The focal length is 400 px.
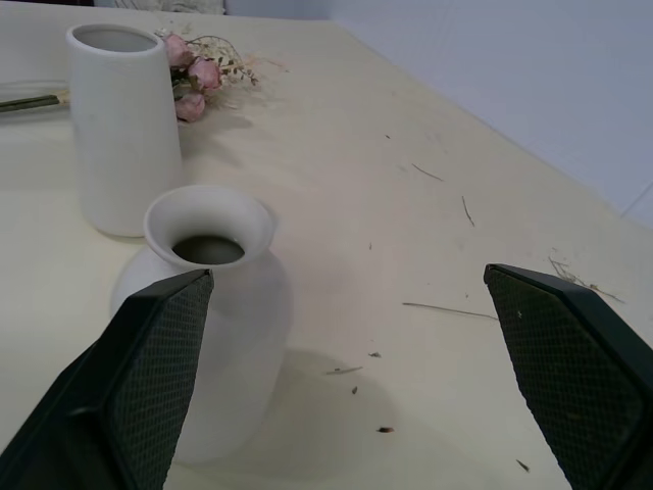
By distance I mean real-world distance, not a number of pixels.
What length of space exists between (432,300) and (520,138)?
43.2 cm

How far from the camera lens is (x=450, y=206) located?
0.447 m

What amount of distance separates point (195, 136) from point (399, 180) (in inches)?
9.13

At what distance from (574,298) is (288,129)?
17.88 inches

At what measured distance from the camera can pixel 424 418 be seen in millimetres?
249

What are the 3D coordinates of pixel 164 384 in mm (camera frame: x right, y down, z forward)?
(-28, 25, 72)

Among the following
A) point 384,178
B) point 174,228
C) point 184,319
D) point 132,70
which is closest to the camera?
point 184,319

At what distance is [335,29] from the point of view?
0.864m

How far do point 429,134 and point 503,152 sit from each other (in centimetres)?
11.5

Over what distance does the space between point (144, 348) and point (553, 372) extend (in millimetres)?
73

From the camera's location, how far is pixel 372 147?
1.675ft

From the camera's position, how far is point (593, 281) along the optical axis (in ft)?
1.303

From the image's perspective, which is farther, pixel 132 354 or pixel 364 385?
pixel 364 385

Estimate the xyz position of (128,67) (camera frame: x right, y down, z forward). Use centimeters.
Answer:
(-11.4, -10.5, 23.6)

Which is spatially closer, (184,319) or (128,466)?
(128,466)

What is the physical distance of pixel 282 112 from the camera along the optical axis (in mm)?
520

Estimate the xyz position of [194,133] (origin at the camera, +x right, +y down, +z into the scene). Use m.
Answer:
(-0.138, -0.121, 0.436)

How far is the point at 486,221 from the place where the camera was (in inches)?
17.28

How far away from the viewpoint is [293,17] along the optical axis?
3.286 feet

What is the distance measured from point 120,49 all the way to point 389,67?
0.604 meters

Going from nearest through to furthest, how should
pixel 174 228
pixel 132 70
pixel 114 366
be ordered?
pixel 114 366, pixel 174 228, pixel 132 70

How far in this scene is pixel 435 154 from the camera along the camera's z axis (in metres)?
0.535

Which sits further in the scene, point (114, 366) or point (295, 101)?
point (295, 101)
